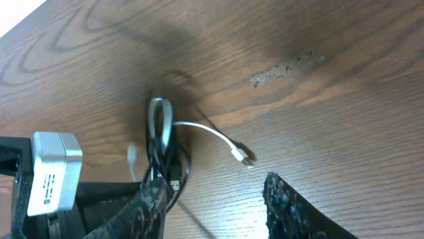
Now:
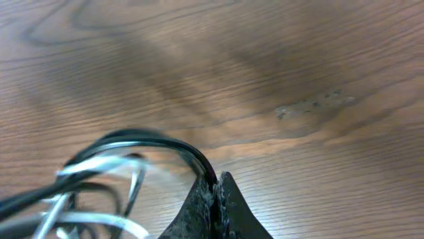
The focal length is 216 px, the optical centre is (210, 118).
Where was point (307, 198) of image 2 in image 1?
[283, 158]
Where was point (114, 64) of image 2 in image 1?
[117, 58]
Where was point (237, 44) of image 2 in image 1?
[213, 22]
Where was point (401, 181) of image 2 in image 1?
[373, 134]
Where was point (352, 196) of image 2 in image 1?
[325, 153]
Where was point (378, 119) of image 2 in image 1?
[350, 76]
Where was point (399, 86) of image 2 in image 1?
[372, 38]
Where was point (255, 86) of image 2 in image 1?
[231, 60]
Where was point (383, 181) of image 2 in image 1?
[356, 136]
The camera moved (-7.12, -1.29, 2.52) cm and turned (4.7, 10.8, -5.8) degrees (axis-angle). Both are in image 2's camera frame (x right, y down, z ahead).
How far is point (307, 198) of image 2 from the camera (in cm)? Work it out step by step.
Match in image 1: (283, 158)
Lens distortion: small
With the camera's turn undone = (283, 158) rotated by (-4.7, -10.8, 5.8) degrees = (236, 180)
Parallax in x = 236 - 307 = -71 px
Pixels from centre = 236 - 210 = 26 px
Depth = (focal length * move right - pixels from centre * move ahead) / parallax = (216 * (-7.12) - 26 * 2.52) / (-71) = (-1537.92 - 65.52) / (-71) = -1603.44 / (-71) = 22.6 cm
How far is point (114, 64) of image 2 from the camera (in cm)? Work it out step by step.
Match in image 1: (117, 58)
Lens distortion: small
With the camera's turn undone = (117, 58) rotated by (-4.7, -10.8, 5.8) degrees = (73, 60)
Parallax in x = 73 - 114 = -41 px
Pixels from centre = 73 - 210 = -137 px
Depth = (focal length * move right - pixels from centre * move ahead) / parallax = (216 * (-7.12) - (-137) * 2.52) / (-41) = (-1537.92 - (-345.24)) / (-41) = -1192.68 / (-41) = 29.1 cm
